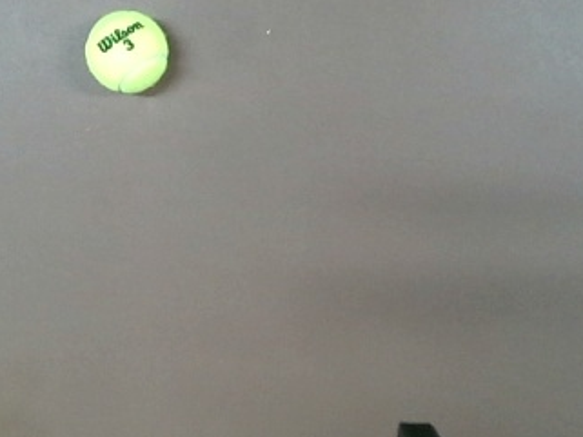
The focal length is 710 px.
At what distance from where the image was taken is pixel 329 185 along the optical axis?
653mm

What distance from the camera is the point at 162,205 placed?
64.5cm

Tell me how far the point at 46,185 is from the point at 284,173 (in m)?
0.220

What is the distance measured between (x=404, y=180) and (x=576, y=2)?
21.9cm

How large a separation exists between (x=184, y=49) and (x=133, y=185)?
132mm

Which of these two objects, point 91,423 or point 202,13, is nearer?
point 202,13

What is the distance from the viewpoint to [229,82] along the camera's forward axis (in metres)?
0.630

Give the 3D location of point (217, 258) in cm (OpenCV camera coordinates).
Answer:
(-7.0, 3.7, 65.7)

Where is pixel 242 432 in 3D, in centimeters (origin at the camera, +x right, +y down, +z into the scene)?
(-4.9, 20.8, 68.9)

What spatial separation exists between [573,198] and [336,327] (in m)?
0.249

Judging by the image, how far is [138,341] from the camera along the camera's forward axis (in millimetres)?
665

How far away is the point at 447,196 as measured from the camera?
2.173 feet

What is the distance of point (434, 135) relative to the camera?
65.1cm

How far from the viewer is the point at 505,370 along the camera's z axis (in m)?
0.696

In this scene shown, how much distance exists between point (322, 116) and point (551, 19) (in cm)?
22.1

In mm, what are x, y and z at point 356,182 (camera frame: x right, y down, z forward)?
(59, -34, 654)

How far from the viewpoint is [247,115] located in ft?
2.087

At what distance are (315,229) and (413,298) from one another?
0.375 ft

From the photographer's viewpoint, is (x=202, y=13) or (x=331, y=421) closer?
(x=202, y=13)

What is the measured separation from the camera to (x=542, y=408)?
2.314 feet

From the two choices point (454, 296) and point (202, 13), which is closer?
point (202, 13)
